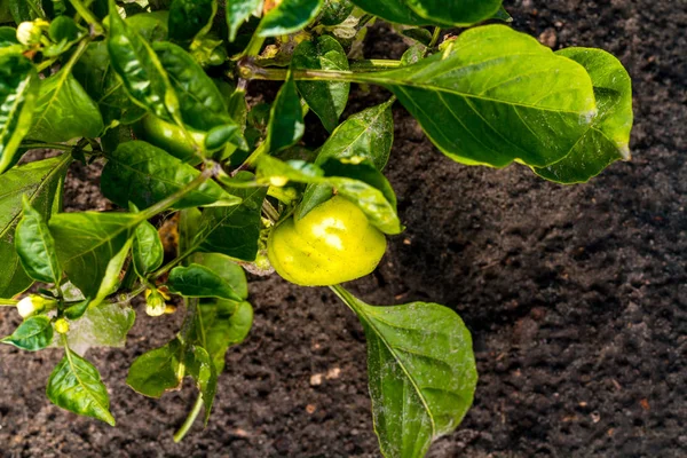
Q: Grasp planning: width of the green leaf at (496, 99) in millimetres? No need to be exact. Just the number.
A: 71
Q: If I set the pepper fruit at (326, 245) beside the green leaf at (496, 99), which one is bigger?
A: green leaf
Q: Where along the depth axis is the shaded leaf at (155, 179), counting from the camera in millimetres? No need to be exact. Just the number.
A: 585
